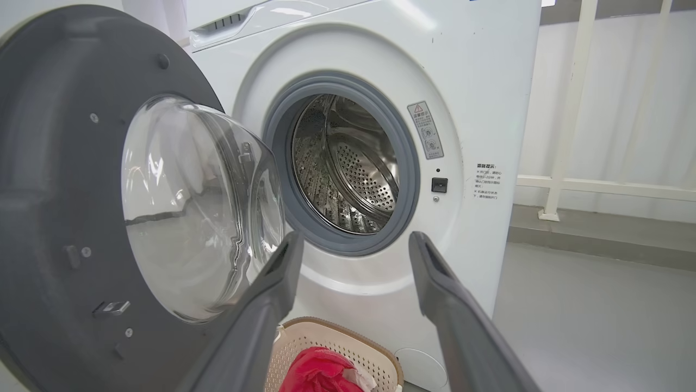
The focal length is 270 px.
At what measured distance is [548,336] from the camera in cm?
63.1

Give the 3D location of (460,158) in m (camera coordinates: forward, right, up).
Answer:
(0.354, 0.153, 0.046)

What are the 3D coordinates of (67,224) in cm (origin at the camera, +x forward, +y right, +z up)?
(16.7, -18.0, -2.0)

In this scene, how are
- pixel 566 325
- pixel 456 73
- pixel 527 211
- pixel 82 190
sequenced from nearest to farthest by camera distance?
pixel 82 190 < pixel 456 73 < pixel 566 325 < pixel 527 211

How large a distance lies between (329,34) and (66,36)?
292mm

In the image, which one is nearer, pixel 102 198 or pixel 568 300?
pixel 102 198

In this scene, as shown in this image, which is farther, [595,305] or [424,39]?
[595,305]

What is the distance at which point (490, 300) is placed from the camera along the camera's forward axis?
0.384 m

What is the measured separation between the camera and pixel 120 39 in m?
0.232

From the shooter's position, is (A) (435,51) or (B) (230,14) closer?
(A) (435,51)

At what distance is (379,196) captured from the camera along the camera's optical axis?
0.814m

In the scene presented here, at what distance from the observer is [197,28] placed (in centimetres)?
49.2

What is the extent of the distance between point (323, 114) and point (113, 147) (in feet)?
1.856

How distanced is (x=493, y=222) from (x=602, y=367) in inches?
20.73

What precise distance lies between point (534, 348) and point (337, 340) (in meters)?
0.468

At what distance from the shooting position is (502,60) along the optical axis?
287 millimetres

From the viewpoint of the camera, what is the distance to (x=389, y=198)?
0.797m

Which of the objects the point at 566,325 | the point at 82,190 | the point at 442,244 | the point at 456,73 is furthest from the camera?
the point at 566,325

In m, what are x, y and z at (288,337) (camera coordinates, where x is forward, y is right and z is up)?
(0.570, -0.121, -0.309)

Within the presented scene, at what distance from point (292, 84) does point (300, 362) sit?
1.481 feet

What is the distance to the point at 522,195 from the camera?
110.4cm

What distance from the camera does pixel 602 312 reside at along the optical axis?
678 millimetres

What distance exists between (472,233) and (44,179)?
0.423 m
